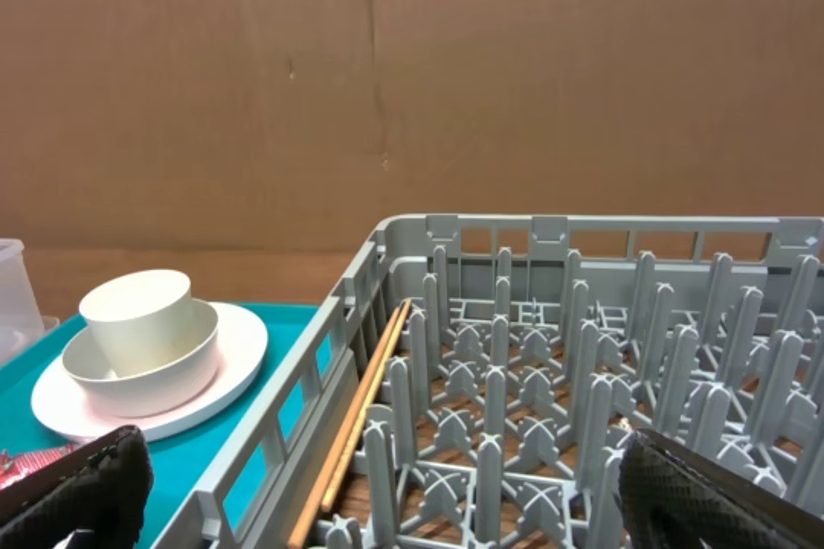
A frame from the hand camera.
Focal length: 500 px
Q: My hand camera: how far up or down to the thin wooden stick located at <304, 523> from my aim?
a: down by 6 inches
b: up by 6 inches
A: a
Q: lateral offset of the red wrapper located at <12, 464> from the gripper fingers?
a: left by 9 inches
b: right by 9 inches
A: a
Q: Identify whether the thin wooden stick located at <304, 523> is left or right of the gripper in the image.
a: left
b: right
A: a
Q: How much more forward travel do the fingers need to be level with the red wrapper located at <12, 464>?
a: 6 inches
b: 11 inches
A: a
Q: depth from camera for the thin wooden stick located at <304, 523>
a: 5 inches
b: 2 inches
c: 10 inches
A: c
Q: Using the camera on the wrist, should the hand be nudged up or down to point right at the red wrapper located at <12, 464>?
a: down
b: up
A: a
